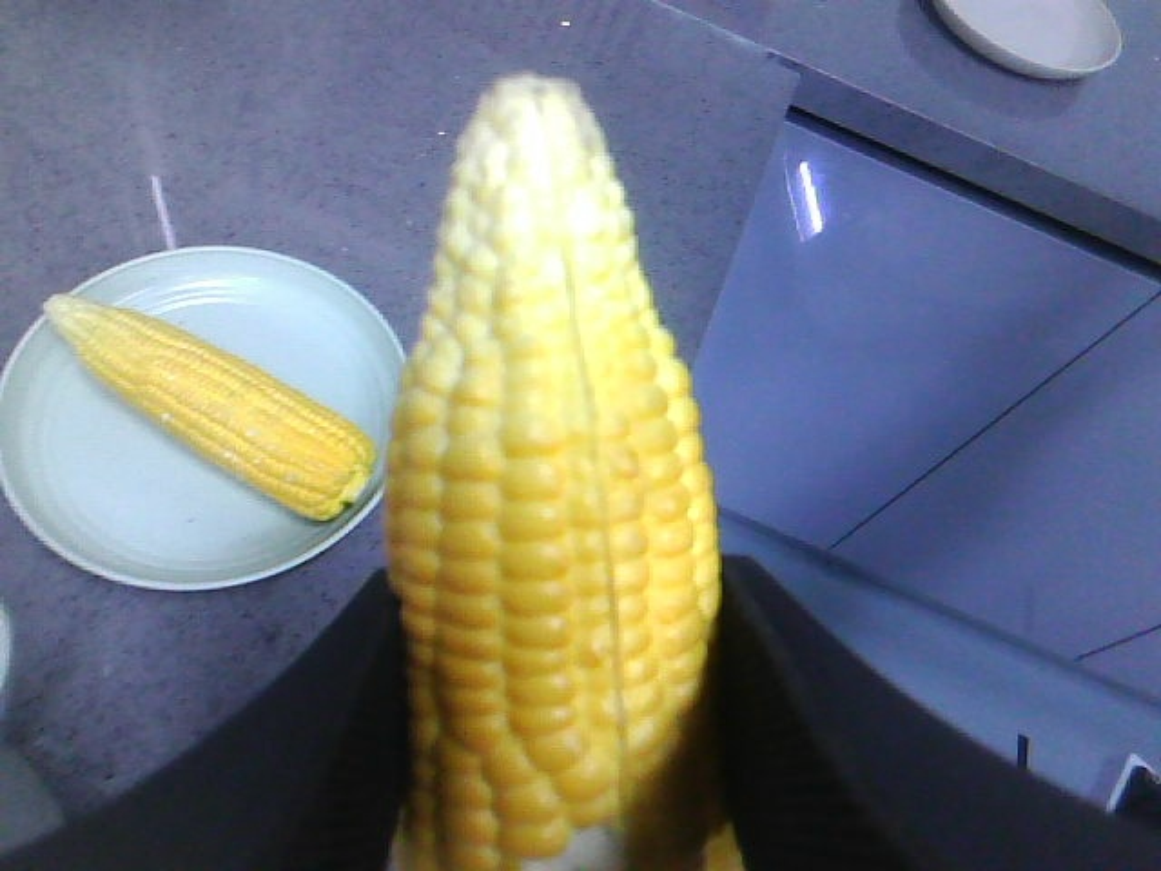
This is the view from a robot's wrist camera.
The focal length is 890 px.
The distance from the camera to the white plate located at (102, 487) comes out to 16.9 inches.
